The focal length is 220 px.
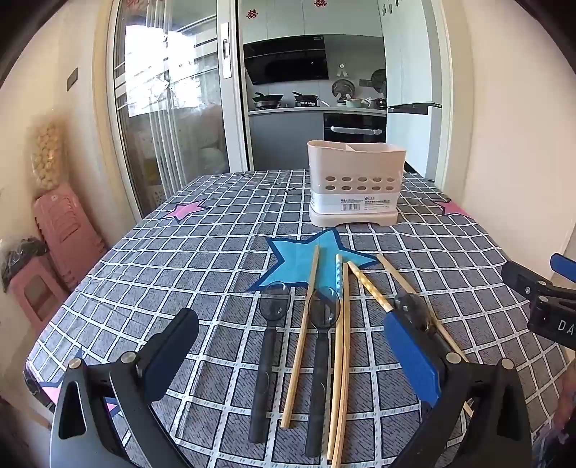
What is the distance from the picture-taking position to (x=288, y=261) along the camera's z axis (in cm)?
29.2

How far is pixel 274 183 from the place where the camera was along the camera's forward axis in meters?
0.568

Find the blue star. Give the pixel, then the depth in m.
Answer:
[306, 259], 0.291 m

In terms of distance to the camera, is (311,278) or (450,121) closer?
(311,278)

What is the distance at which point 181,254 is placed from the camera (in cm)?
31.9

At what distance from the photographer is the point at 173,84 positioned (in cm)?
57.0

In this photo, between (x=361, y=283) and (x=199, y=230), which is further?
(x=199, y=230)

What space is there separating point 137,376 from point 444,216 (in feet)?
1.650

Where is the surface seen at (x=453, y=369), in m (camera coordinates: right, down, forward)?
(0.057, 0.043, 0.053)

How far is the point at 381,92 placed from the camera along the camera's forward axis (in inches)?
72.56

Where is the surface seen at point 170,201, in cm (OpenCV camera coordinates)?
(-32.5, -12.1, 53.0)

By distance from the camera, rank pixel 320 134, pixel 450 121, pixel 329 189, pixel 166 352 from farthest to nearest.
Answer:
pixel 320 134 → pixel 450 121 → pixel 329 189 → pixel 166 352

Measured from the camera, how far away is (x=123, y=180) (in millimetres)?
848

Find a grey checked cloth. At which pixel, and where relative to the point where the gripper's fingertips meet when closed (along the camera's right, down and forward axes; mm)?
(187, 274), offset (-140, 3, 149)

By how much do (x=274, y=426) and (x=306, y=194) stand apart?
0.445 metres

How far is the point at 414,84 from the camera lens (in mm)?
614

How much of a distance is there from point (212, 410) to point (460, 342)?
9.31 inches

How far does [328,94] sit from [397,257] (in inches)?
95.00

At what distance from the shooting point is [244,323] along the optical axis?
0.211 m
